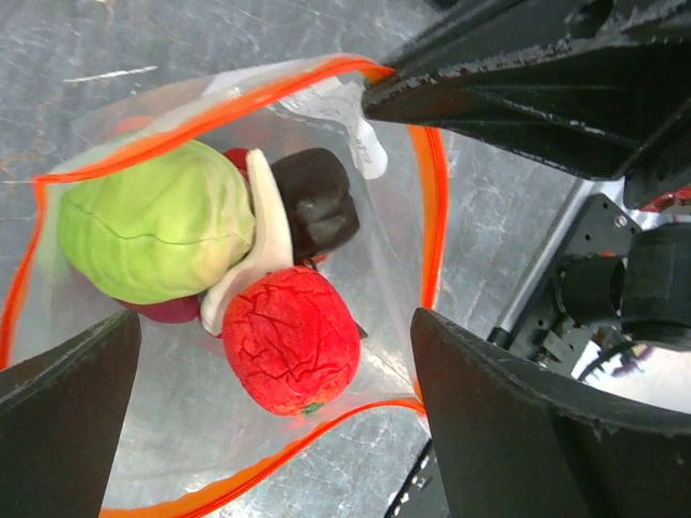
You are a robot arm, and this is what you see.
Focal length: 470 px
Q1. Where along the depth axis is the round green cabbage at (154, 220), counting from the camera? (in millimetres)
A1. 204 millimetres.

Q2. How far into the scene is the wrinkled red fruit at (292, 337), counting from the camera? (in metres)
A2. 0.206 metres.

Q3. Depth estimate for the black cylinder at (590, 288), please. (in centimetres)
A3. 39.9 centimetres.

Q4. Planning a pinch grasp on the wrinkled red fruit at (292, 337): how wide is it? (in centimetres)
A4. 6.0 centimetres.

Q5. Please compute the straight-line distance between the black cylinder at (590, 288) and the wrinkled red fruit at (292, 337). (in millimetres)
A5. 325 millimetres.

